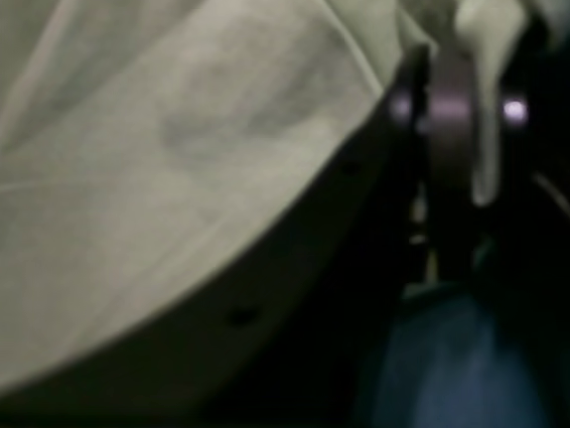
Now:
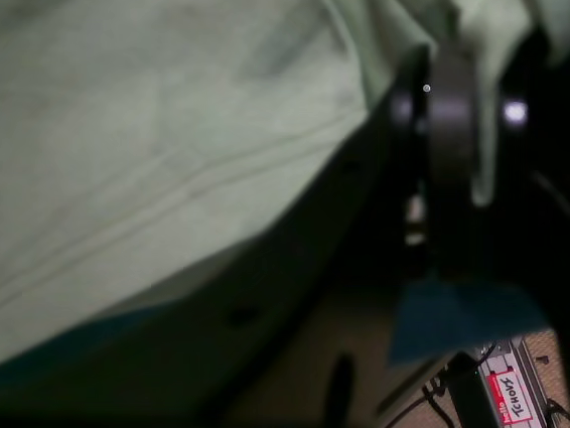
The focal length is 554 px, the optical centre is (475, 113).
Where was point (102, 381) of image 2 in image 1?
on the gripper
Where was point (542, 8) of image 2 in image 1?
moved
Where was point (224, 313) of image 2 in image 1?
on the gripper
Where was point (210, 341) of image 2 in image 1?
on the gripper
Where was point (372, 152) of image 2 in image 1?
on the gripper
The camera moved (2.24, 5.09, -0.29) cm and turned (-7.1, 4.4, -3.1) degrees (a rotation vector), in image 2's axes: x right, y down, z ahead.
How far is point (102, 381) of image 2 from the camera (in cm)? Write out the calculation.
In image 1: it moves with the camera, so can't triangulate
Estimated depth: about 4.7 cm
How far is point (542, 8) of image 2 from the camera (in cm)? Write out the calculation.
In image 1: it moved, so can't triangulate
Estimated depth: about 9.8 cm
